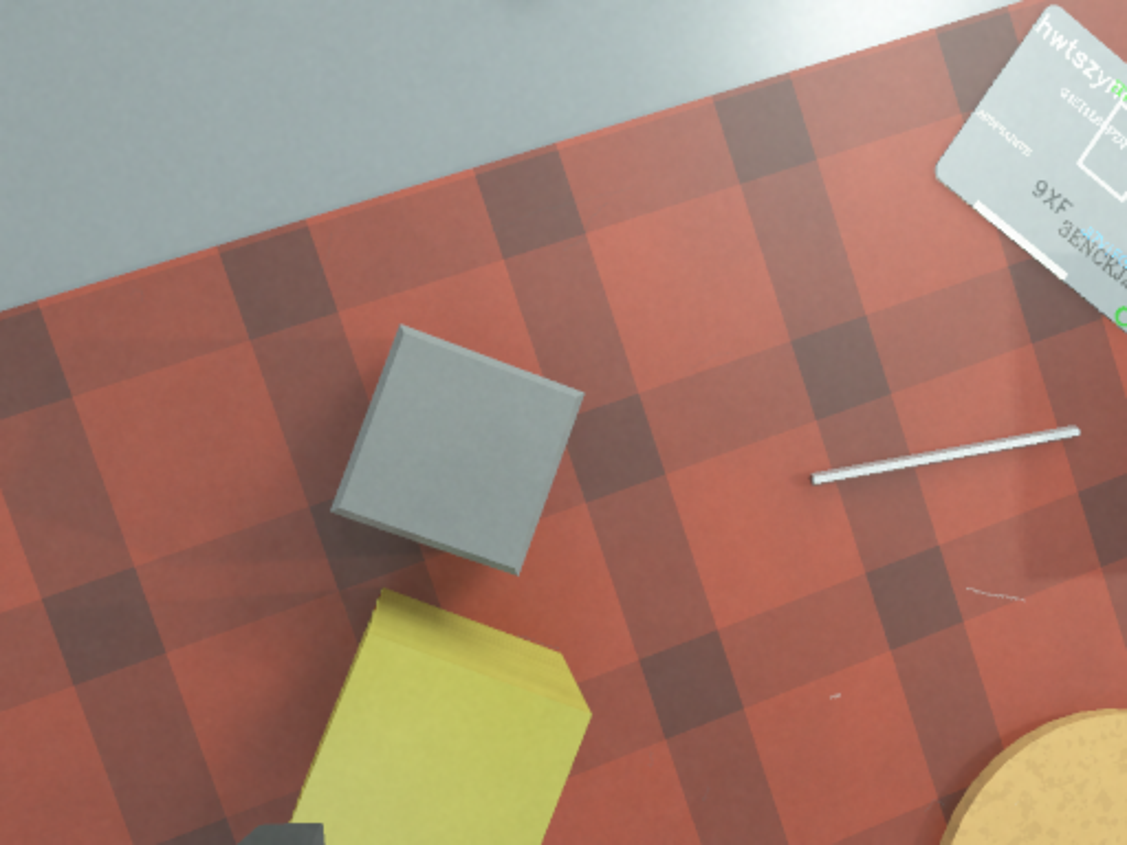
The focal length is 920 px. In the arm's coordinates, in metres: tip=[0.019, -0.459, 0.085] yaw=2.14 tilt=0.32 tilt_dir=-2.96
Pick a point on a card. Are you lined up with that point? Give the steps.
Card: at (1053, 159)
Where the gripper would land: (594, 630)
Offset right in the image ≈ 0.116 m
Offset up in the image ≈ 0.113 m
Image right, in the arm's axes = (cos(yaw), sin(yaw)) = (cos(2.14), sin(2.14)) = (-0.539, 0.842)
Image up, in the arm's axes = (-sin(yaw), cos(yaw)) = (-0.842, -0.539)
Move = offset right * image right + offset up * image up = 0.116 * (-0.539, 0.842) + 0.113 * (-0.842, -0.539) = (-0.158, 0.037) m
New position = tip + move = (0.019, -0.459) + (-0.158, 0.037) = (-0.139, -0.422) m
Length of the move = sqrt((-0.158)^2 + 0.037^2) = 0.162 m
Lined up (within 0.02 m)? 0.162 >= 0.02, so no
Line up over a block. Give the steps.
Block: at (443, 736)
Where the gripper would land: (594, 630)
Offset right in the image ≈ -0.035 m
Offset up in the image ≈ -0.007 m
Image right, in the arm's axes = (cos(yaw), sin(yaw)) = (cos(2.14), sin(2.14)) = (-0.539, 0.842)
Image up, in the arm's axes = (-sin(yaw), cos(yaw)) = (-0.842, -0.539)
Move = offset right * image right + offset up * image up = -0.035 * (-0.539, 0.842) + (-0.007) * (-0.842, -0.539) = (0.025, -0.026) m
New position = tip + move = (0.019, -0.459) + (0.025, -0.026) = (0.044, -0.485) m
Length of the move = sqrt(0.025^2 + (-0.026)^2) = 0.036 m
Lined up before the move (within 0.02 m)? 0.036 >= 0.02, so no
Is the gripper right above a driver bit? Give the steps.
Driver bit: at (943, 456)
Where the gripper would land: (594, 630)
Offset right in the image ≈ 0.086 m
Offset up in the image ≈ 0.039 m
Image right, in the arm's axes = (cos(yaw), sin(yaw)) = (cos(2.14), sin(2.14)) = (-0.539, 0.842)
Image up, in the arm's axes = (-sin(yaw), cos(yaw)) = (-0.842, -0.539)
Move = offset right * image right + offset up * image up = 0.086 * (-0.539, 0.842) + 0.039 * (-0.842, -0.539) = (-0.079, 0.051) m
New position = tip + move = (0.019, -0.459) + (-0.079, 0.051) = (-0.060, -0.408) m
Length of the move = sqrt((-0.079)^2 + 0.051^2) = 0.094 m
Lined up (within 0.02 m)? 0.094 >= 0.02, so no
